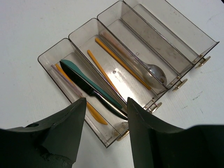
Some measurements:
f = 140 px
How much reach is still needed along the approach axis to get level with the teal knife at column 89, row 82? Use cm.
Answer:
around 12.9 cm
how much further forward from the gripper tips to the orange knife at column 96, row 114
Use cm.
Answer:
around 6.3 cm
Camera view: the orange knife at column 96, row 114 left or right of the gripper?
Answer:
left
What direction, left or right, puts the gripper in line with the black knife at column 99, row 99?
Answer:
left
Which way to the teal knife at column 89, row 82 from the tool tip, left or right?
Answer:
left
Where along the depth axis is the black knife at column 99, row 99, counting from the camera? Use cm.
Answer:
around 31.5 cm
